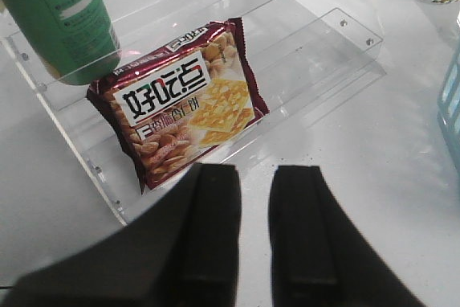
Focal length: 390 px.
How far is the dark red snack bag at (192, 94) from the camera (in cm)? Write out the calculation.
Physical span ≈ 13.3 cm
Edges: (118, 138), (247, 62)
Span in pixels = sqrt((247 - 118)^2 + (138 - 62)^2) = 150 px
Depth = focal length * physical span / span in pixels = 390 * 13.3 / 150 = 34.6 cm
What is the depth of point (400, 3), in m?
0.56
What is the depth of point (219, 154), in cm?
40.9
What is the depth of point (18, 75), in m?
0.49
